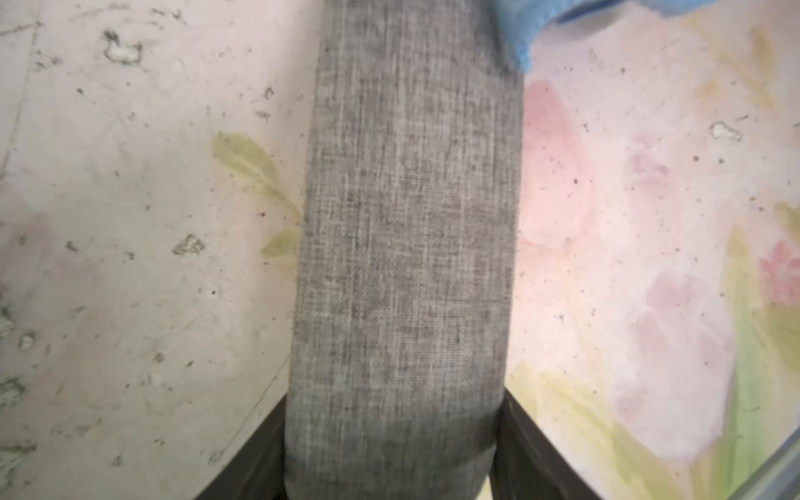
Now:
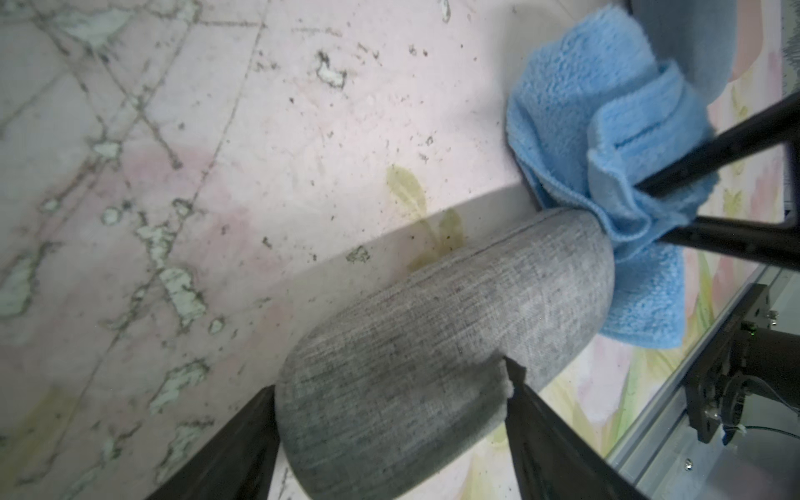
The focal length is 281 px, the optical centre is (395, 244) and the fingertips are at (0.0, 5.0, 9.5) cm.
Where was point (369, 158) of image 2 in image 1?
[186, 131]
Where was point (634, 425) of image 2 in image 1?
[768, 469]
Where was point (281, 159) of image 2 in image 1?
[77, 155]
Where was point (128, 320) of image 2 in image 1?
out of view
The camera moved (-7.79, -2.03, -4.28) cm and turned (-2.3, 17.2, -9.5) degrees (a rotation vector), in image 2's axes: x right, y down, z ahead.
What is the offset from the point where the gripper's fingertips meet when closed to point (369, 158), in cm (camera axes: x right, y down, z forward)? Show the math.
Match in image 1: (186, 131)
Lens distortion: small
Corrected for the turn = (186, 131) rotated by (2.3, -17.2, 9.5) degrees = (38, 21)
Shift in x = 38 − 369 = -331 px
Pixels from centre = 38 − 395 = -357 px
Depth = (focal length × move right − pixels from centre × move ahead) / shift = (281 × (-7.79) − (-357) × (-4.28)) / (-331) = (-2188.99 − 1527.96) / (-331) = -3716.95 / (-331) = 11.2 cm
Right of the camera ≈ -1.0 cm
Down from the camera ≈ -3.2 cm
Offset = (right, down, depth) − fingertips = (-1.0, -3.2, 11.2) − (0.0, 5.0, 9.5) = (-1.0, -8.2, 1.7) cm
If I closed now, would that point be between the fingertips? no
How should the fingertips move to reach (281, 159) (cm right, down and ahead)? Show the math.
Match in image 1: (77, 155)
Lens distortion: small
Corrected for the turn = (77, 155) rotated by (2.3, -17.2, 9.5) degrees = (-202, -10)
Shift in x = -202 − 281 = -483 px
Pixels from centre = -202 − 395 = -597 px
Depth = (focal length × move right − pixels from centre × move ahead) / shift = (281 × (-7.79) − (-597) × (-4.28)) / (-483) = (-2188.99 − 2555.16) / (-483) = -4744.15 / (-483) = 9.8 cm
Right of the camera ≈ -4.0 cm
Down from the camera ≈ -2.8 cm
Offset = (right, down, depth) − fingertips = (-4.0, -2.8, 9.8) − (0.0, 5.0, 9.5) = (-4.0, -7.8, 0.3) cm
If I closed now, would that point be between the fingertips? no
